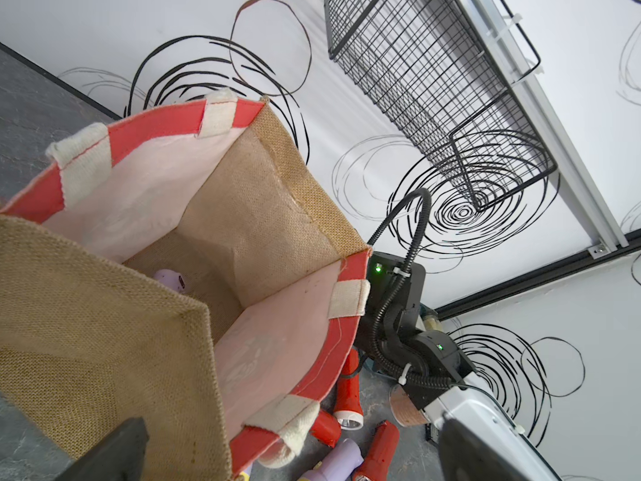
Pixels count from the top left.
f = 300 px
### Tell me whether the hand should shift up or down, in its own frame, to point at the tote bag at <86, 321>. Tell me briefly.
Move the gripper down.

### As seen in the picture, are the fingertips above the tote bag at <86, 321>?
No.

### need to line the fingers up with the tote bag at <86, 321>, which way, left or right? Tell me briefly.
Left.

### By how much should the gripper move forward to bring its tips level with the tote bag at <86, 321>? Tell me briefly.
About 87 millimetres.

